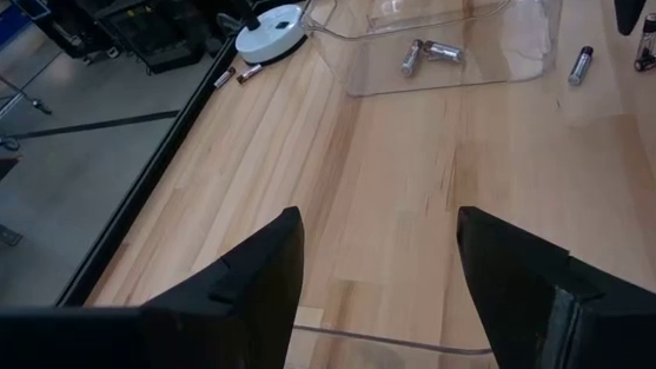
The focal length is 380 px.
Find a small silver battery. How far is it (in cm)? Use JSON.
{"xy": [441, 52], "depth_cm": 37.1}
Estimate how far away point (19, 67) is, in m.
3.868
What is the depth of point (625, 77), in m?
0.331
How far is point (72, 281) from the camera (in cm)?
42.4
